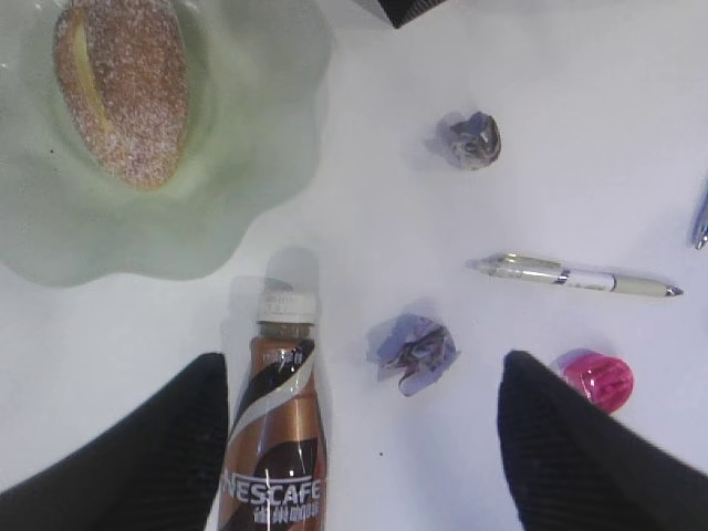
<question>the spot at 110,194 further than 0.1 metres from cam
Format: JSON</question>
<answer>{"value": true}</answer>
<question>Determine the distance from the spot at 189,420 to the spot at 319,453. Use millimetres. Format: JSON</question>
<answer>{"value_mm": 214}</answer>
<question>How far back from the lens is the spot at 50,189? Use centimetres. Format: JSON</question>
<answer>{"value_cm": 31.3}</answer>
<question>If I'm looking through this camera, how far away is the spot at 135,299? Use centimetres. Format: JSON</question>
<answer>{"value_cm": 32.1}</answer>
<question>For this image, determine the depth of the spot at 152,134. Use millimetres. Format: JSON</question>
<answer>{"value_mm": 271}</answer>
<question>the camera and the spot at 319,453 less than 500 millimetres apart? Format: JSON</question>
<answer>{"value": true}</answer>
